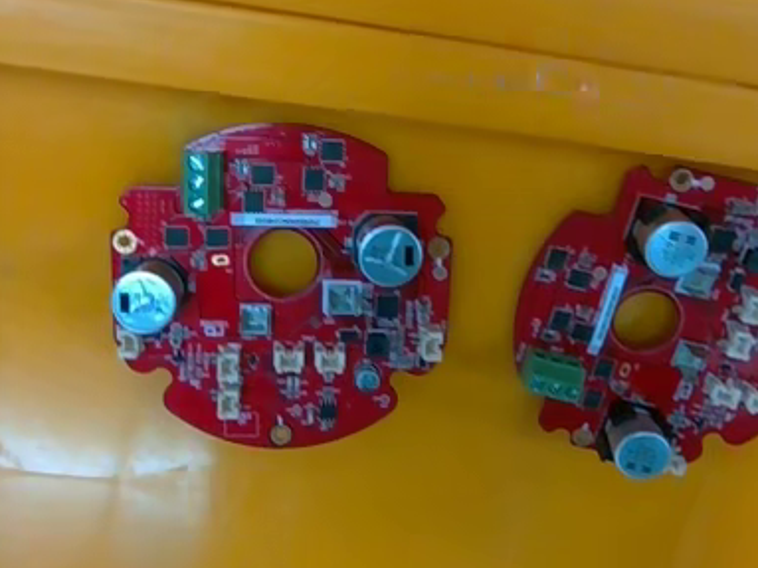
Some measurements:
<question>Let's figure out how wide the circuit board at column 185, row 284 is. Reply in plain English.</question>
<answer>3.5 inches or so.</answer>
